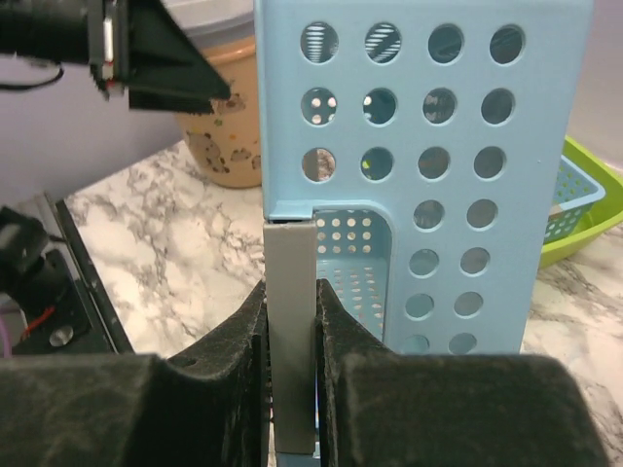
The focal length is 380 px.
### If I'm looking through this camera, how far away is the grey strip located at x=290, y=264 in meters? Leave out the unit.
0.099

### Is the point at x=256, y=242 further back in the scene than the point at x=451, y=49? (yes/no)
yes

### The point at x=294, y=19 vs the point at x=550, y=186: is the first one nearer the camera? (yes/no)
yes

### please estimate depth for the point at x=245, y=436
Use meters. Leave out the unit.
0.071

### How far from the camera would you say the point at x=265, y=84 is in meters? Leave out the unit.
0.093

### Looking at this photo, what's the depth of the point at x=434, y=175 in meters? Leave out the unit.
0.107

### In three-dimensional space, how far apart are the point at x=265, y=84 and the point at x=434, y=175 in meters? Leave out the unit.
0.052

